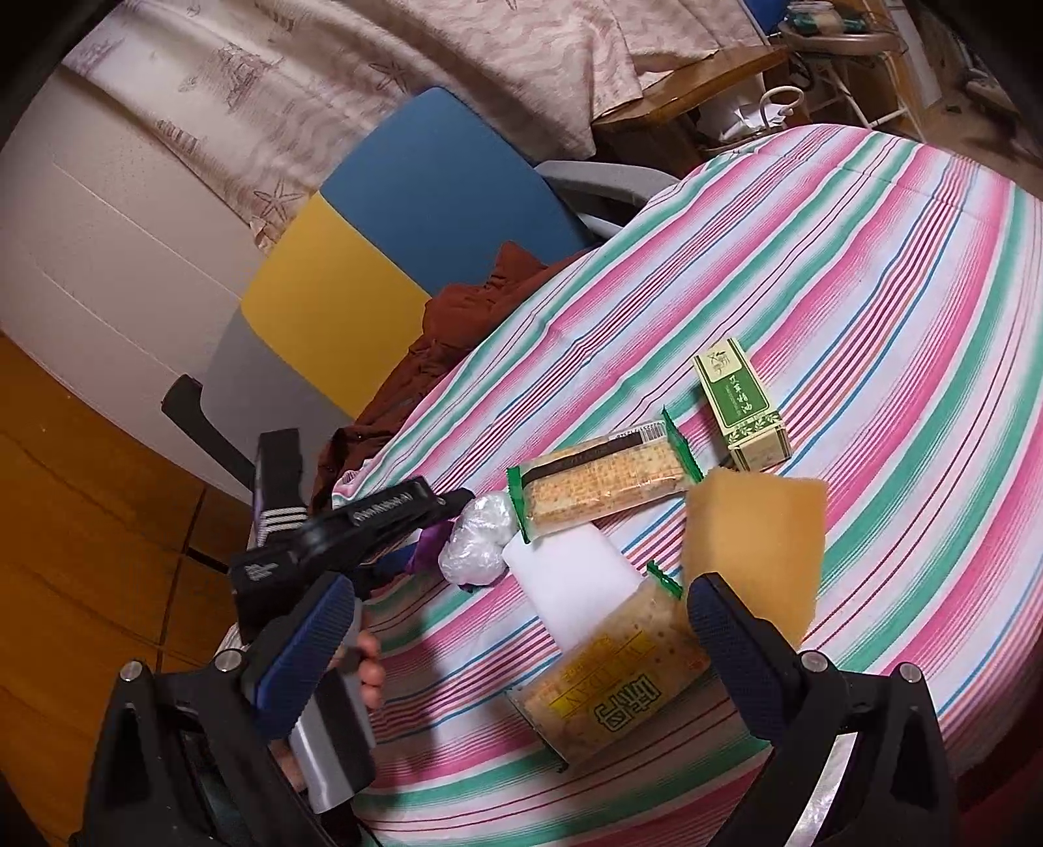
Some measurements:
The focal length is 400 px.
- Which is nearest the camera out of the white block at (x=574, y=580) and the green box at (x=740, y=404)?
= green box
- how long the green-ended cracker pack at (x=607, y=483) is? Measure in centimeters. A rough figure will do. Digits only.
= 10
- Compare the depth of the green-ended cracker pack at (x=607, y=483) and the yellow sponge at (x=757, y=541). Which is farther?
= green-ended cracker pack
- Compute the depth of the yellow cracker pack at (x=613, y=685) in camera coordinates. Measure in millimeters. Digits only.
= 154
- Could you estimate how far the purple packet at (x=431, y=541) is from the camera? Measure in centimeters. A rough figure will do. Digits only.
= 31
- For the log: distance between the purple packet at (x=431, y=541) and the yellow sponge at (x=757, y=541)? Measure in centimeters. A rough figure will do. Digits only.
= 24
